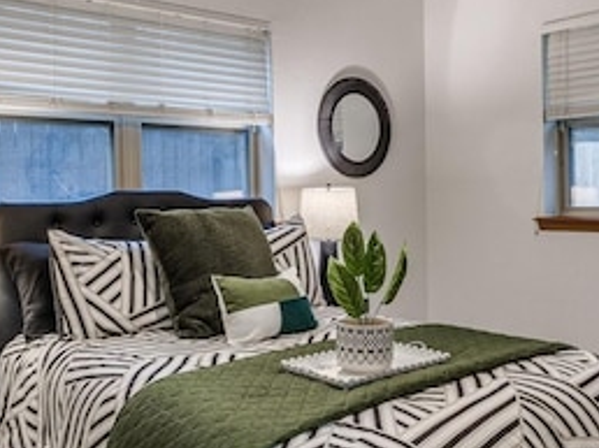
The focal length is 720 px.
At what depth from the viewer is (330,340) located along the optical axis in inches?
99.5

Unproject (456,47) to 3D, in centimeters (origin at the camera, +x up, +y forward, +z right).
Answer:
(114, 475, 99)

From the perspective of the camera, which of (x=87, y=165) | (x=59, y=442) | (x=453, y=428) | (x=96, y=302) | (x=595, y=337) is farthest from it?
(x=595, y=337)

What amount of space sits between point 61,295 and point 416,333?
1.29 metres

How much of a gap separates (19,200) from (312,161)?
170 cm

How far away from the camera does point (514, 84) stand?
4470 mm

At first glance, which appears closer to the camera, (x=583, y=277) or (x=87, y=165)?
(x=87, y=165)

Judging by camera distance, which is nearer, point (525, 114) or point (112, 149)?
point (112, 149)

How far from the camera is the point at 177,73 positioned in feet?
11.9

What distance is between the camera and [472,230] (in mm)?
4677

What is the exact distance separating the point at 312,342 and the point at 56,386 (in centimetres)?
85

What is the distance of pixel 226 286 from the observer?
263cm

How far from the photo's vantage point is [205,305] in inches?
105

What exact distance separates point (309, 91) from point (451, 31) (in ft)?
3.89

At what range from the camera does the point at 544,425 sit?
1.83 m

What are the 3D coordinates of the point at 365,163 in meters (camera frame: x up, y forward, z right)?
(0.38, 4.49, 0.39)

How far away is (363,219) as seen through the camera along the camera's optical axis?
14.8 ft

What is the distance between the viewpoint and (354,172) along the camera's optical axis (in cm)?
442

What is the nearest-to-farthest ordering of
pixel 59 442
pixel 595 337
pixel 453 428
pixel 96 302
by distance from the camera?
pixel 453 428, pixel 59 442, pixel 96 302, pixel 595 337

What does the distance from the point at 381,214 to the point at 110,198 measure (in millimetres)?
1971

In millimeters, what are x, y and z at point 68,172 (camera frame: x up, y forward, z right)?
(242, 3310, -1094)

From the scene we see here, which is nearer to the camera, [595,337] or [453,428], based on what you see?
[453,428]

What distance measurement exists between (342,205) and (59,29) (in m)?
1.67
